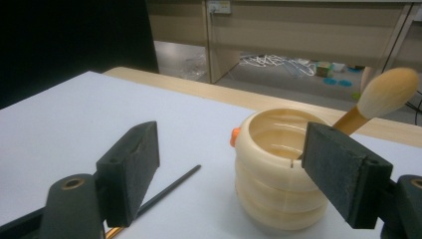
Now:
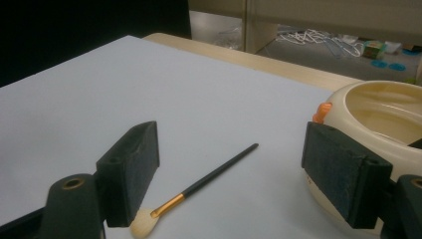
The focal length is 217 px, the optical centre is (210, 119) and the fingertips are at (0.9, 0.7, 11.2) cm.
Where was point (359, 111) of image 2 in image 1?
[271, 131]
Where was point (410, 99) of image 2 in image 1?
[304, 119]
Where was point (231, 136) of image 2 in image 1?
[178, 161]
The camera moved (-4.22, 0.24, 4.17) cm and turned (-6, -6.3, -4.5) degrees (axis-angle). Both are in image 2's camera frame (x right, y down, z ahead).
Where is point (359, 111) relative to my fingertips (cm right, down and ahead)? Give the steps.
Same point in image 1: (271, 131)
Lens distortion: small
Corrected for the turn = (271, 131) rotated by (6, 6.3, 4.5) degrees = (297, 114)
Shift in x = 297 - 359 = -62 px
Pixels from centre = 297 - 210 = 87 px
Depth = (focal length * move right - pixels from centre * move ahead) / shift = (217 * (-4.22) - 87 * 4.17) / (-62) = (-915.74 - 362.79) / (-62) = -1278.53 / (-62) = 20.6 cm
Right of the camera ~ 14.3 cm
Down from the camera ~ -0.8 cm
From the fingertips = (right, down, depth) - fingertips = (14.3, -0.8, 20.6) - (0.9, 0.7, 11.2) = (13.4, -1.5, 9.4) cm
Would closing now pinch that exact spot? no
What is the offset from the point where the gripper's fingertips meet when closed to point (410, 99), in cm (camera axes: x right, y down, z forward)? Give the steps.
Same point in image 1: (304, 119)
Lens distortion: small
Corrected for the turn = (304, 119) rotated by (6, 6.3, 4.5) degrees = (335, 104)
Shift in x = 335 - 410 = -75 px
Pixels from centre = 335 - 210 = 125 px
Depth = (focal length * move right - pixels from centre * move ahead) / shift = (217 * (-4.22) - 125 * 4.17) / (-75) = (-915.74 - 521.25) / (-75) = -1436.99 / (-75) = 19.2 cm
Right of the camera = (x - centre x) * depth / focal length = (410 - 210) * 19.2 / 217 = 17.7 cm
Down from the camera = (y - centre y) * depth / focal length = (99 - 119) * 19.2 / 217 = -1.8 cm
From the fingertips = (right, down, depth) - fingertips = (17.7, -1.8, 19.2) - (0.9, 0.7, 11.2) = (16.8, -2.5, 8.0) cm
Would closing now pinch that exact spot? no
